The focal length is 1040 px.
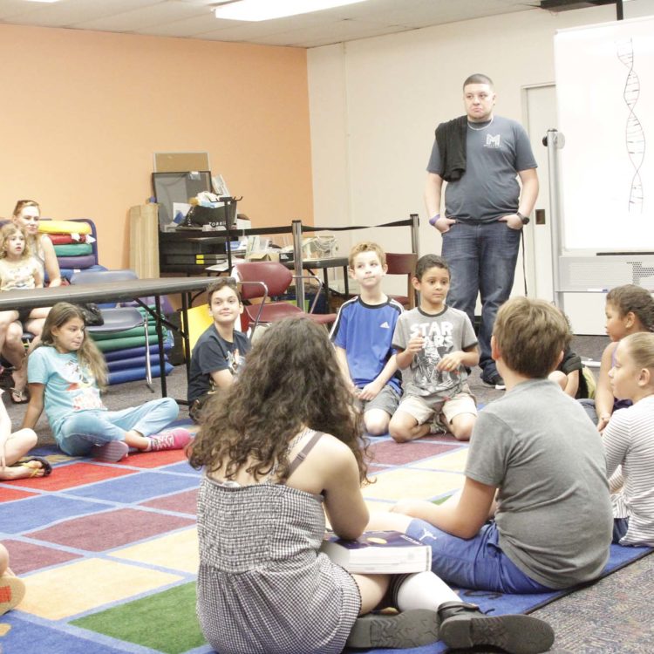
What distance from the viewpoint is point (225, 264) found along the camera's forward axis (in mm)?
7984

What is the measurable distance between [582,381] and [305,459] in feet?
8.90

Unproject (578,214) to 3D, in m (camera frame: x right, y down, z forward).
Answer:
(1.49, -0.67, 6.15)

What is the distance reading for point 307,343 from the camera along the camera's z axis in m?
2.24

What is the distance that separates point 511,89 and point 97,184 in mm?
3446

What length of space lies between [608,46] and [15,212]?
3761 millimetres

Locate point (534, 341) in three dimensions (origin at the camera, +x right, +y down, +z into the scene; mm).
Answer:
(491, 34, 2447)

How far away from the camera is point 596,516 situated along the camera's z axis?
244 cm

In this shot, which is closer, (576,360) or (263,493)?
(263,493)

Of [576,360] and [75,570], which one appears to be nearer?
[75,570]

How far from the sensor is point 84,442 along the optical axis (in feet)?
15.3

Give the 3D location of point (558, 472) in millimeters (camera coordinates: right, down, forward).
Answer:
(538, 337, 2406)

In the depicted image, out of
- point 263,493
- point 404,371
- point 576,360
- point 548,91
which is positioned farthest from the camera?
point 548,91

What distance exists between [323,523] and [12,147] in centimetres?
626

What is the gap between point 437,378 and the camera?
4758mm

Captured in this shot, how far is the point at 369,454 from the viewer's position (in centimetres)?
240

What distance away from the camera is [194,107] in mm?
8930

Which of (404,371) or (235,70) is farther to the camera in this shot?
(235,70)

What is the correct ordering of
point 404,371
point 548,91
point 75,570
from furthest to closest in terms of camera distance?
1. point 548,91
2. point 404,371
3. point 75,570

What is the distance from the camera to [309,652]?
7.05ft

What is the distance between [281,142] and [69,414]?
546cm

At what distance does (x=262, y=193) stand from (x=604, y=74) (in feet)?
13.7

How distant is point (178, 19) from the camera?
7.98 m
